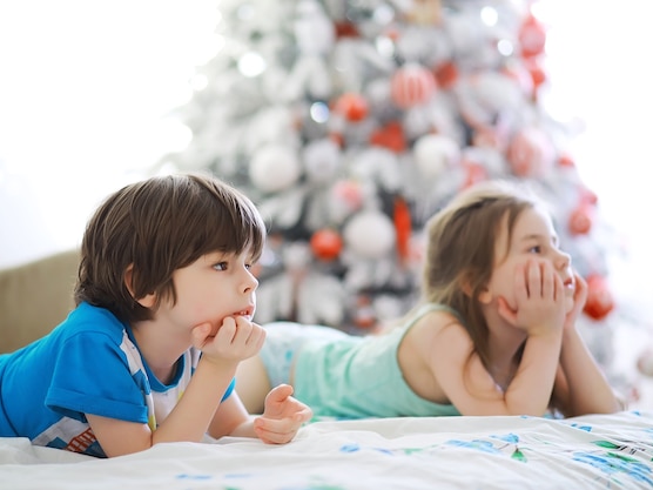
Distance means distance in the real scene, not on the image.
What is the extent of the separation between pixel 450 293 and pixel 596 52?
249 cm

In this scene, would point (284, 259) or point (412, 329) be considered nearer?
point (412, 329)

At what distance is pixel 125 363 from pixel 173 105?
215cm

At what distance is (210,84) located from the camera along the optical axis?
9.86 feet

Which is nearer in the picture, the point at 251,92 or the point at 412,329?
the point at 412,329

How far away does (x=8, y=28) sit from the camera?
302 cm

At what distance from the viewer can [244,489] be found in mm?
855

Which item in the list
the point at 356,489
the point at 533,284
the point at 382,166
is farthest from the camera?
the point at 382,166

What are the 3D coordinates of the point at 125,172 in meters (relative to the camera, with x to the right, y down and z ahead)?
(-0.75, -0.27, 3.01)

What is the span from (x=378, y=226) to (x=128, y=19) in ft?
4.57

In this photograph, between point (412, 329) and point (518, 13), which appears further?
point (518, 13)

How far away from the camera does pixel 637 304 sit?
324cm

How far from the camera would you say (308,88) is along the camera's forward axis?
292 cm

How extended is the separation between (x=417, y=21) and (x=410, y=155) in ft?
1.61

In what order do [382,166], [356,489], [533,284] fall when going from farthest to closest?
[382,166], [533,284], [356,489]

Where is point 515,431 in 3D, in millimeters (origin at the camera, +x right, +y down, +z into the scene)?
(294, 291, 1271)

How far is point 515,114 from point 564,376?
149cm

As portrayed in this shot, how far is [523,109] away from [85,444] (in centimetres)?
228

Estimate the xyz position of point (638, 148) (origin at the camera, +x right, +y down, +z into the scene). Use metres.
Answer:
(1.45, -0.45, 3.79)

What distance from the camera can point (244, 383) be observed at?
1909 mm

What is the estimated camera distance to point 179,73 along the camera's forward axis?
334 cm

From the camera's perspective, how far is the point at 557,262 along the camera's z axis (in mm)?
1659

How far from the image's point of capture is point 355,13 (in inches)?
120
